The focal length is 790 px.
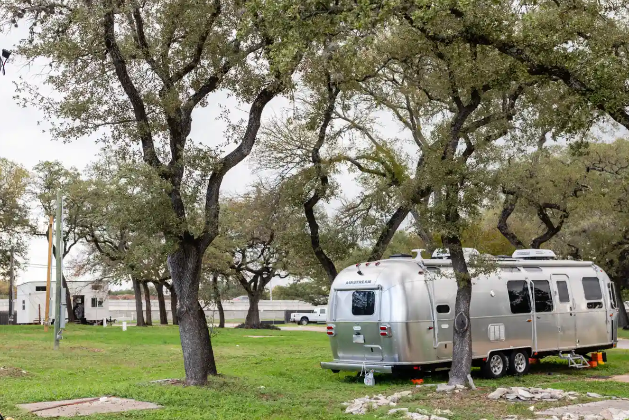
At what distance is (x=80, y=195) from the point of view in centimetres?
3857

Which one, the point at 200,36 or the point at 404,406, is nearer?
the point at 404,406

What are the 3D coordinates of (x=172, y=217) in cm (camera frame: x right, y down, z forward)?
(-268, 14, 1484)

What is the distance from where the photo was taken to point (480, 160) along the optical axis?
16.2 meters

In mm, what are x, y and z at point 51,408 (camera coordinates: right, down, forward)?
(-4189, 3162, 12677)

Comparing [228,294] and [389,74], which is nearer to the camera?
[389,74]

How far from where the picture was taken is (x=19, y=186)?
42.3m

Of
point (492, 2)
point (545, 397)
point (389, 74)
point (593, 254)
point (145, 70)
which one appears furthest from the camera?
point (593, 254)

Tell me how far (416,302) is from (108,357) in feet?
39.3

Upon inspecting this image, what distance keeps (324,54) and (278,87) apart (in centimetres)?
164

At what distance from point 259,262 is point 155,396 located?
35286mm

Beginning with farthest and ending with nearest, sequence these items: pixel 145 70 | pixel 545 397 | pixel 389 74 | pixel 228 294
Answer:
pixel 228 294 → pixel 389 74 → pixel 145 70 → pixel 545 397

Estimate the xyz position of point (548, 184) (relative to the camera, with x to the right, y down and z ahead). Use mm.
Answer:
(7606, -830, 25682)

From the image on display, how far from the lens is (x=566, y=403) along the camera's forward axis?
42.6ft

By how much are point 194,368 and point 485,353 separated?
6329mm

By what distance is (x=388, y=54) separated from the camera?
17.8m

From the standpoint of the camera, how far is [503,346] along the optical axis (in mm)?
17855

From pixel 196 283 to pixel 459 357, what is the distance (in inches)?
212

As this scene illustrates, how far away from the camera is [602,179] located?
2698 cm

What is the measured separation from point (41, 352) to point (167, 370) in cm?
787

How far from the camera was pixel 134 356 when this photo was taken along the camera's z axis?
82.3 ft

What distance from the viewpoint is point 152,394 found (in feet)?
45.9

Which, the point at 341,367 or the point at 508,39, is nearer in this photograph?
the point at 508,39
